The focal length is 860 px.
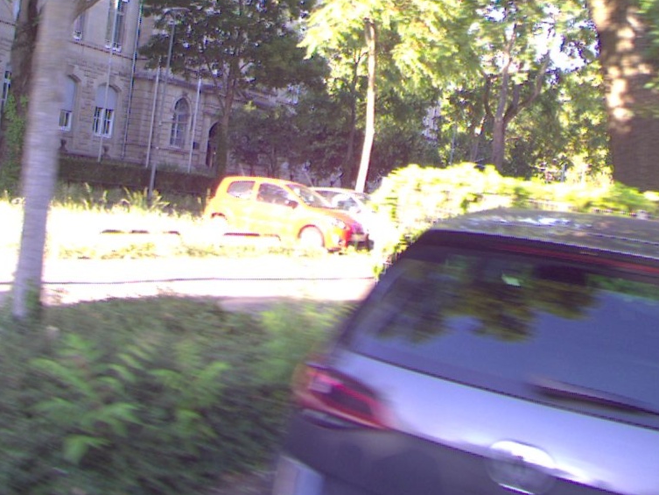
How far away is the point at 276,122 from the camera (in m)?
45.7

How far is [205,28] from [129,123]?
17444 millimetres

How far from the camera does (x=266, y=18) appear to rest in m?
35.1

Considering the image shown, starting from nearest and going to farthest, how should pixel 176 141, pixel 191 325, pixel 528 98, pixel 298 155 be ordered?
pixel 191 325 → pixel 528 98 → pixel 298 155 → pixel 176 141

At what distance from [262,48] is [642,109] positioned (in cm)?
2756

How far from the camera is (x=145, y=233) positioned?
42.5 feet

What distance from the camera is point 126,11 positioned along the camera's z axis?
4834 cm

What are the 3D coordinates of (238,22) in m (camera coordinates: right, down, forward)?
(-3.49, -8.26, 32.46)

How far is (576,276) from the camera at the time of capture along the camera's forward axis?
2.31 meters

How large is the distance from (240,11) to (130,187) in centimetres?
835

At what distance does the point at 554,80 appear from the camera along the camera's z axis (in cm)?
4419

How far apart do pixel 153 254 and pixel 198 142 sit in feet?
133

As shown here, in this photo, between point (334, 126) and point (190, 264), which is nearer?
point (190, 264)

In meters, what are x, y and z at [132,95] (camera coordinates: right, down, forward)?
(-11.41, -8.48, 49.20)

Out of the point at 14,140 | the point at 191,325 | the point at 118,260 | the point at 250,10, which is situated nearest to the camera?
the point at 191,325

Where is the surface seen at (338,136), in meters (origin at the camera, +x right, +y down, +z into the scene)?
(0.52, -6.65, 53.29)

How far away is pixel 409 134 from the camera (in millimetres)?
51651

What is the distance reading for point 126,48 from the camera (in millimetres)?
48572

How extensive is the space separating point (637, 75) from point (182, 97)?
139 feet

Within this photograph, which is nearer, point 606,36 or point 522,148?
point 606,36

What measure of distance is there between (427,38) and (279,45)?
40.7 ft

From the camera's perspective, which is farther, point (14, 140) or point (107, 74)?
point (107, 74)

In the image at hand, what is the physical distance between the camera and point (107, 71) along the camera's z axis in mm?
47369
